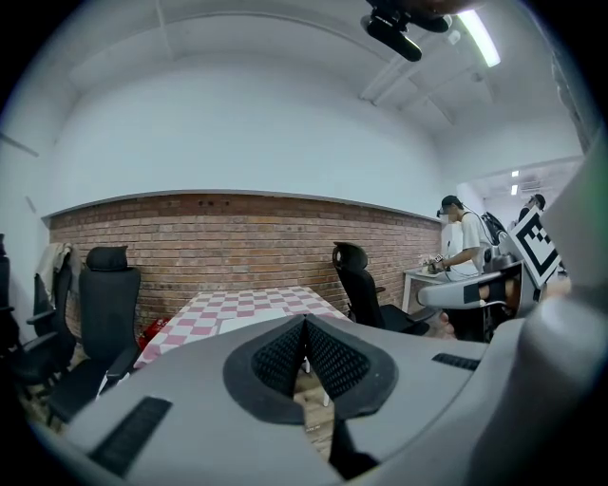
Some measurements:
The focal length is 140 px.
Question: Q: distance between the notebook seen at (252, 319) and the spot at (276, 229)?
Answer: Roughly 64.1 centimeters in a straight line.

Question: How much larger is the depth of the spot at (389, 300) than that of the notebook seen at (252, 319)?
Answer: Roughly 87.1 centimeters farther from the camera.

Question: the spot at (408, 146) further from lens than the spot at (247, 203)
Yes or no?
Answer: Yes

